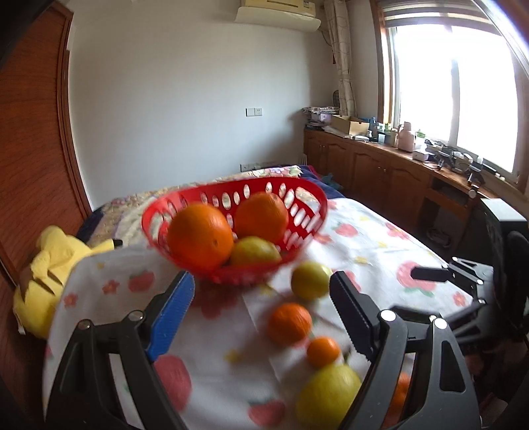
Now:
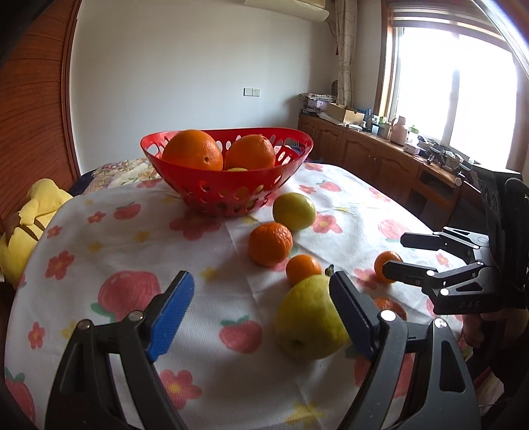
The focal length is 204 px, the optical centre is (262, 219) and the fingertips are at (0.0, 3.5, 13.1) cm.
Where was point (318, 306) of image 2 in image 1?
[333, 407]
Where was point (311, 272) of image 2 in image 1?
[330, 356]
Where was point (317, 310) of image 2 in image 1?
[333, 411]
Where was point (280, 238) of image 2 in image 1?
[299, 325]
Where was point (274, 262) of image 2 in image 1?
[294, 342]
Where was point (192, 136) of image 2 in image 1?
[197, 217]
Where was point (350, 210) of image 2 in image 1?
[368, 260]
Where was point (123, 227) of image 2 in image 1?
[140, 301]
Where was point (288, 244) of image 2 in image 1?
[308, 328]
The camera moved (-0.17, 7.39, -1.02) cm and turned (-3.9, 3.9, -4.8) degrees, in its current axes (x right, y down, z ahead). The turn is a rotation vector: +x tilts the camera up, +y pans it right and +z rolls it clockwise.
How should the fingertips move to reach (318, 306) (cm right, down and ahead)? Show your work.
In image 1: (333, 407)
Lens distortion: too large to triangulate
Depth ≈ 11.6 cm
Right of the camera ≈ 3.5 cm
Down from the camera ≈ 5.4 cm
From the fingertips = (right, down, depth) - fingertips = (3.5, 5.4, 11.6) - (0.0, 3.5, 13.1) = (3.5, 1.9, -1.5) cm
If I closed now, would that point be between the fingertips? maybe
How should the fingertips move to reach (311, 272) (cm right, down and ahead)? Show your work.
In image 1: (330, 356)
Lens distortion: too large to triangulate
Depth ≈ 17.5 cm
Right of the camera ≈ 4.3 cm
Down from the camera ≈ 4.7 cm
From the fingertips = (right, down, depth) - fingertips = (4.3, 4.7, 17.5) - (0.0, 3.5, 13.1) = (4.3, 1.2, 4.4) cm
If I closed now, would that point be between the fingertips? no
